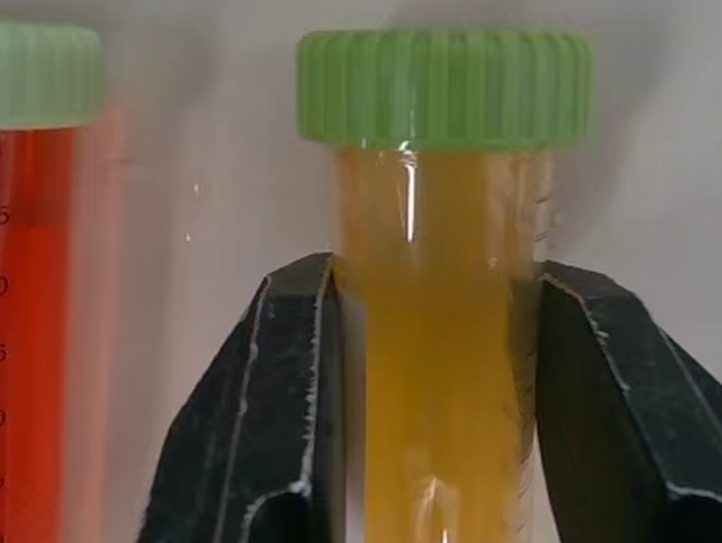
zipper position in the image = not in this picture
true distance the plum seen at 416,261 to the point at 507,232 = plum not found
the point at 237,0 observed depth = 109 mm
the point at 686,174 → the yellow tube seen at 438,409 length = 52 mm
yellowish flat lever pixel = no yellowish flat lever in this image
